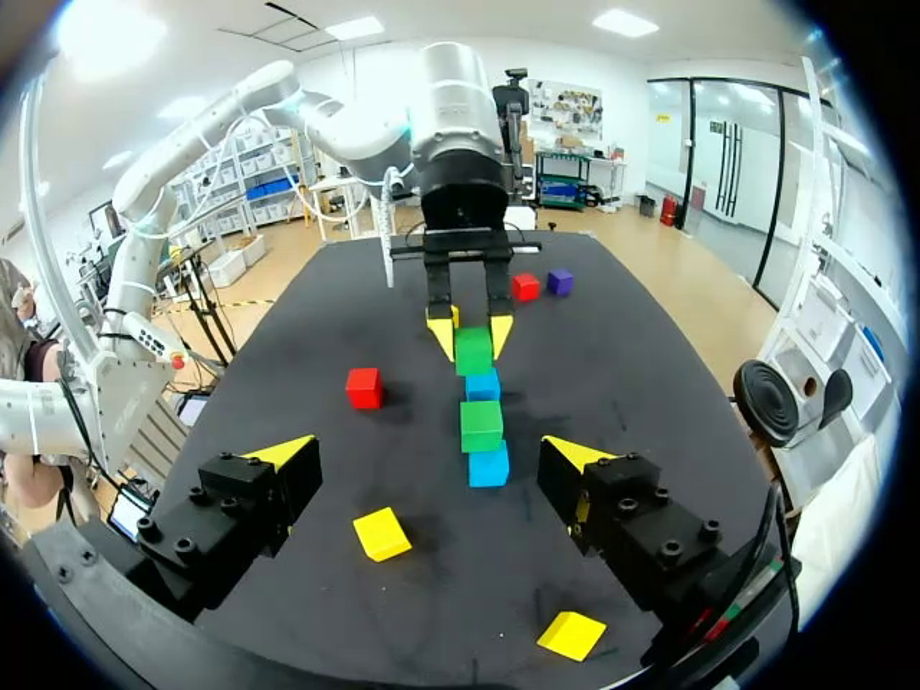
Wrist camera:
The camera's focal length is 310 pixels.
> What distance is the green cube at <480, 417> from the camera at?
0.218 m
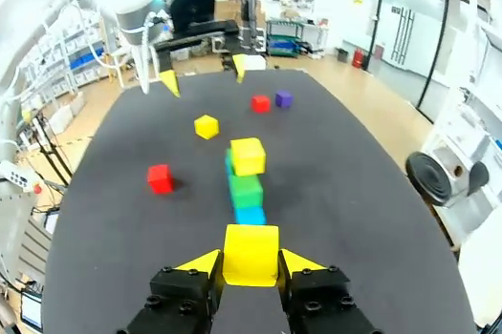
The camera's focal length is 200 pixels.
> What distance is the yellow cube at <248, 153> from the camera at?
0.218 m
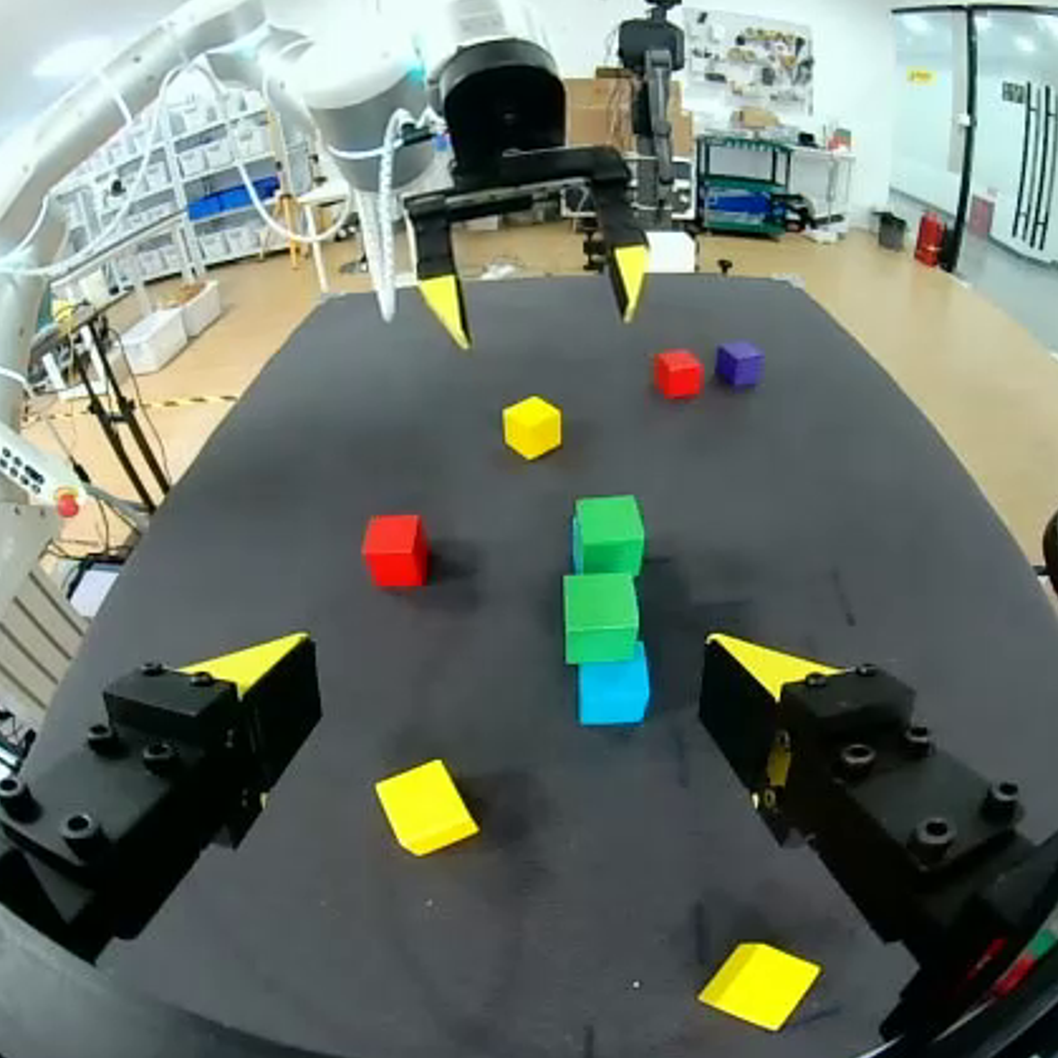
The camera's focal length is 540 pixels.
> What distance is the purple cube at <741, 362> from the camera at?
0.440 m
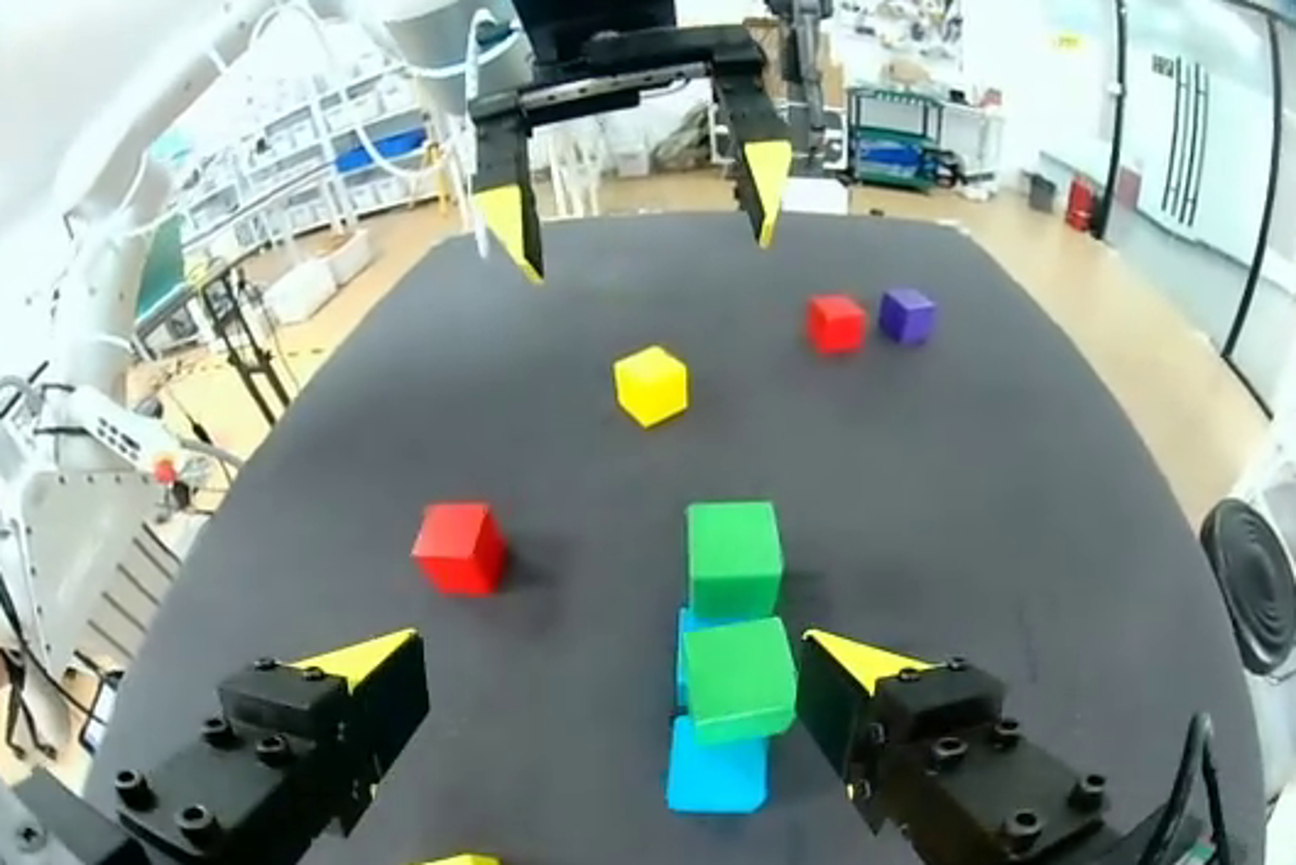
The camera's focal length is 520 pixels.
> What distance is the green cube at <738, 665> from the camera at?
0.135 m
